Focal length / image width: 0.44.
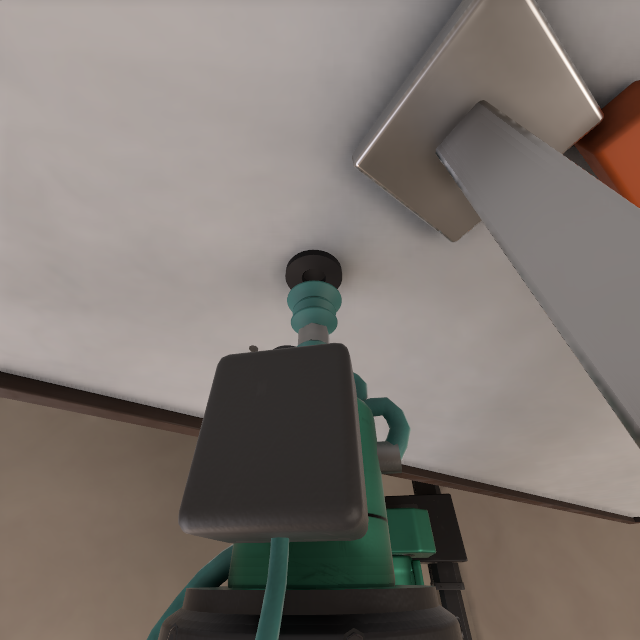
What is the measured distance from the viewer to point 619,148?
91 mm

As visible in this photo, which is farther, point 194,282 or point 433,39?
point 194,282

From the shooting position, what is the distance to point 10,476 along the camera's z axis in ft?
3.608

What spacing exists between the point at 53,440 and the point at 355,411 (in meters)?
1.674

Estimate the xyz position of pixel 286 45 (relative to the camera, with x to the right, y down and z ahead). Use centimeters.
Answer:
(-1.0, -7.9, 8.5)

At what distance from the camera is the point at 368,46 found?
3.36 inches

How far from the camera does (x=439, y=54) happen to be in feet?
0.261

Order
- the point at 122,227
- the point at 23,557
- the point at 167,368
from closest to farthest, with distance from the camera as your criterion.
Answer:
1. the point at 122,227
2. the point at 167,368
3. the point at 23,557

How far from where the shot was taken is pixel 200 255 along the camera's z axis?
5.51 inches

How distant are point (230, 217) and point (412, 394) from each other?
198 millimetres

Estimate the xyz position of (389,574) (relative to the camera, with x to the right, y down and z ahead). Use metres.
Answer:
(0.015, 0.056, 0.066)

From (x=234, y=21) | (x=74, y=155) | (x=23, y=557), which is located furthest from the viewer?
(x=23, y=557)

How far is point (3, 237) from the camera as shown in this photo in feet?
0.433

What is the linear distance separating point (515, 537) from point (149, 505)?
213.4cm

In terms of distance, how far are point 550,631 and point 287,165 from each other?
260.1 cm

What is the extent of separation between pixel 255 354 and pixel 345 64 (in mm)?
89

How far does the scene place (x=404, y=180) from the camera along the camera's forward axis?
10.4 centimetres

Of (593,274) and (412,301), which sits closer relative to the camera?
(593,274)

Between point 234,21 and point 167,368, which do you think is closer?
point 234,21

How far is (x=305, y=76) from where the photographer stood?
0.297 feet

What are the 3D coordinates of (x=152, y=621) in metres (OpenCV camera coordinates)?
(-0.626, 1.126, 1.105)

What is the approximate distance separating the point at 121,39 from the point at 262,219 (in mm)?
64

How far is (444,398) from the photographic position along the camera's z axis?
0.829ft
